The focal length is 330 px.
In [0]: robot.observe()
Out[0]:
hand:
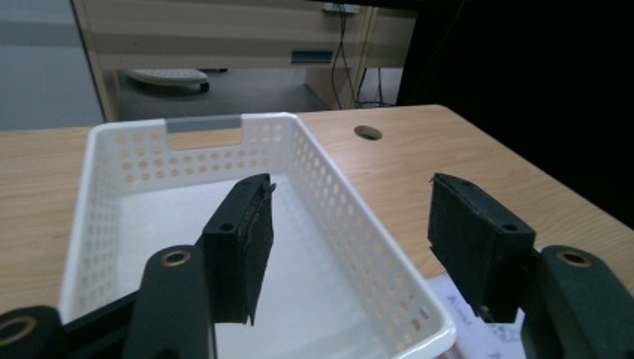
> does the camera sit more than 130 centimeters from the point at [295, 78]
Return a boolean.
True
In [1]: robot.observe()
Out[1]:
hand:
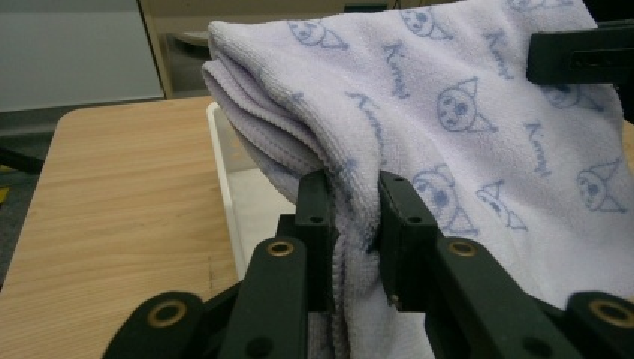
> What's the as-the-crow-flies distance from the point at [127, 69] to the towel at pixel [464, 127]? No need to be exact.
138 centimeters.
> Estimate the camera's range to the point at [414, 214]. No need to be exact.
8 centimeters.
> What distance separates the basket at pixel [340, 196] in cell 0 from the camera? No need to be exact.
31 centimeters.
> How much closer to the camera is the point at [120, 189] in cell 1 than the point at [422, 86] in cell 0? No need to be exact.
111 centimeters.
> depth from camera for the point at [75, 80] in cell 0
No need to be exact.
116 centimeters.
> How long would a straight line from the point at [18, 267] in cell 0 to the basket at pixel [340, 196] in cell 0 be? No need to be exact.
28 centimeters.
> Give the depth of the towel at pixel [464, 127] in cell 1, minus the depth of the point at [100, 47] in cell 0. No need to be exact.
-102 centimeters.
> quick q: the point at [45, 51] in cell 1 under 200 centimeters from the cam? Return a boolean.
True
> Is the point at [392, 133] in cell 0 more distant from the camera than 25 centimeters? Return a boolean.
True
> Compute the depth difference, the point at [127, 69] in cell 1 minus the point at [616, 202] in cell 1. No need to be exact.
106 centimeters.
